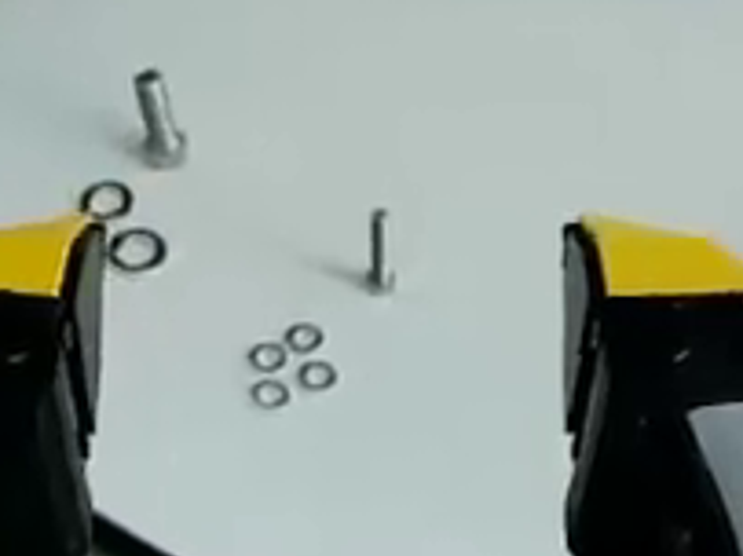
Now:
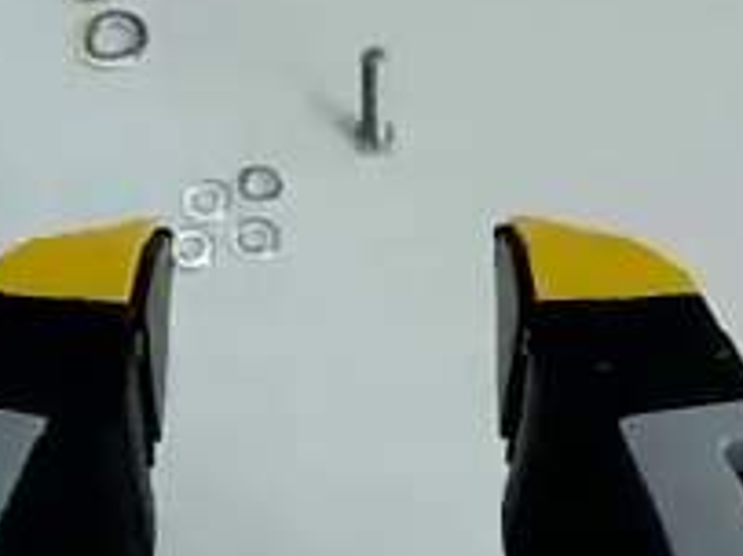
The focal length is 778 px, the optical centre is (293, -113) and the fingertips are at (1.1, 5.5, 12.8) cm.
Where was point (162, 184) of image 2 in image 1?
[229, 355]
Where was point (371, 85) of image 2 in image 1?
[379, 240]
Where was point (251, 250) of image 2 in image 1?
[315, 388]
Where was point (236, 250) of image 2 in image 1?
[302, 391]
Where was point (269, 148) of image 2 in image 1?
[302, 308]
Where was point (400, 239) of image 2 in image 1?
[426, 356]
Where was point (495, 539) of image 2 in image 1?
[557, 539]
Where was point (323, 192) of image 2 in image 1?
[355, 333]
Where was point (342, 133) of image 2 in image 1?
[353, 283]
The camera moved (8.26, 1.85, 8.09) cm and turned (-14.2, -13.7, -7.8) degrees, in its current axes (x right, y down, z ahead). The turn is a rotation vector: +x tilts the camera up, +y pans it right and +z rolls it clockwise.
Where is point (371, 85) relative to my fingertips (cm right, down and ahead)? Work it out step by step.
In image 1: (379, 240)
Lens distortion: large, but it mostly cancels out here
Corrected for the turn = (379, 240) rotated by (14.2, 13.7, 7.8) degrees = (526, 58)
Disparity in x = 526 − 371 = 155 px
Pixels from centre = 526 − 293 = 233 px
Depth = (focal length × move right − pixels from centre × move ahead) / disparity = (778 × 8.26 − 233 × 8.09) / 155 = (6426.28 − 1884.97) / 155 = 4541.31 / 155 = 29.3 cm
Right of the camera ≈ 3.0 cm
Down from the camera ≈ 7.7 cm
Offset = (right, down, depth) − fingertips = (3.0, 7.7, 29.3) − (1.1, 5.5, 12.8) = (1.9, 2.2, 16.5) cm
Between the fingers? no
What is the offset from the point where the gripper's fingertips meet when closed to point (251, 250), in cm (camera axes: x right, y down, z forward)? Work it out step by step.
In image 1: (315, 388)
Lens distortion: large, but it mostly cancels out here
Corrected for the turn = (315, 388) rotated by (14.2, 13.7, 7.8) degrees = (442, 167)
Disparity in x = 442 − 251 = 191 px
Pixels from centre = 442 − 293 = 149 px
Depth = (focal length × move right − pixels from centre × move ahead) / disparity = (778 × 8.26 − 149 × 8.09) / 191 = (6426.28 − 1205.41) / 191 = 5220.87 / 191 = 27.3 cm
Right of the camera ≈ -1.6 cm
Down from the camera ≈ 13.9 cm
Offset = (right, down, depth) − fingertips = (-1.6, 13.9, 27.3) − (1.1, 5.5, 12.8) = (-2.7, 8.4, 14.5) cm
Between the fingers? no
